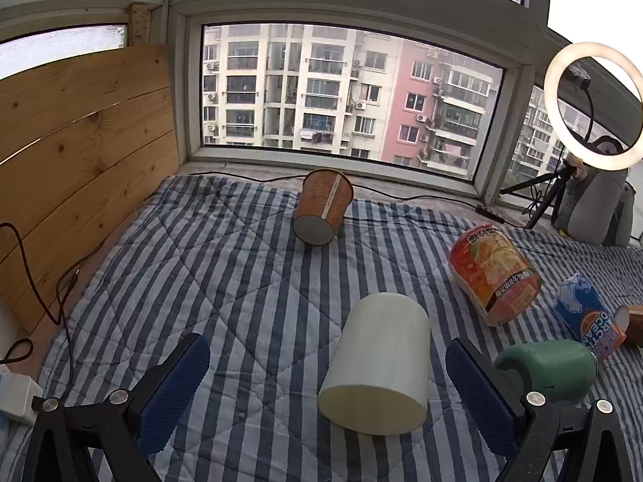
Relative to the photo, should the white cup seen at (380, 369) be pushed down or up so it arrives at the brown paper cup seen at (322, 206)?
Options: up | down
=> up
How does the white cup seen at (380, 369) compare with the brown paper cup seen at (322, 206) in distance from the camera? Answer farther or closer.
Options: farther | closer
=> closer
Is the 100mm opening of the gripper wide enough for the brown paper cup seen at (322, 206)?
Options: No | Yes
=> Yes
